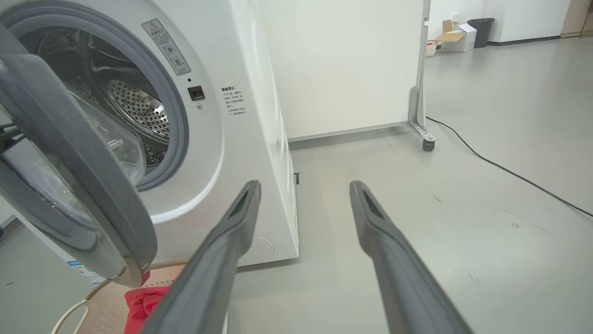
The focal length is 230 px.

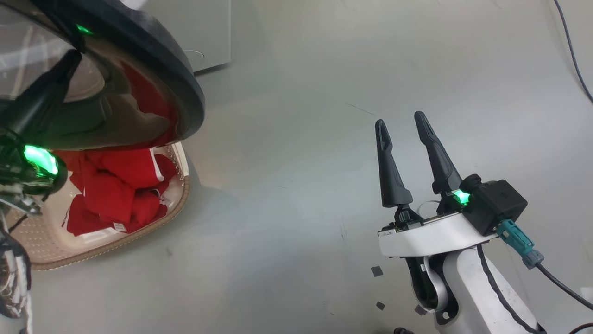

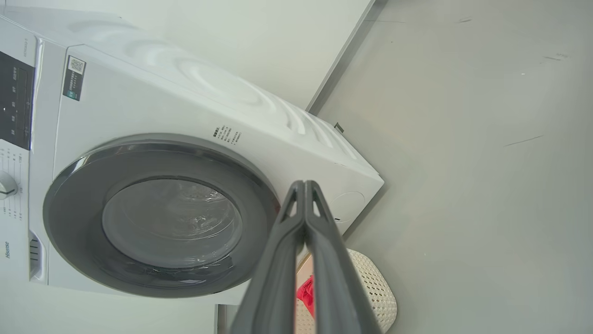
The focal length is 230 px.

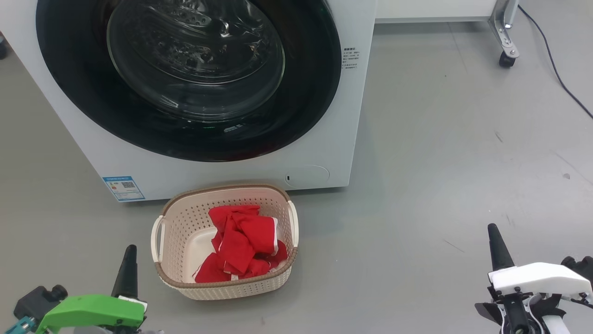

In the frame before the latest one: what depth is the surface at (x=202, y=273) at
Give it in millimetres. 524
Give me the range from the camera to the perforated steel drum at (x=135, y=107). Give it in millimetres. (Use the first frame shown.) 680
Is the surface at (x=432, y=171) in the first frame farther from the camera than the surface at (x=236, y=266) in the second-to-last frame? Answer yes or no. yes
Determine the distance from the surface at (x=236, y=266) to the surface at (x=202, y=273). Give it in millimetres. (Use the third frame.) 81
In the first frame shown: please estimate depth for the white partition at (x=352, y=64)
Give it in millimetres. 870
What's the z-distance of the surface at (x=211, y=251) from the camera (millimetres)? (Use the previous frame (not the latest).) 524
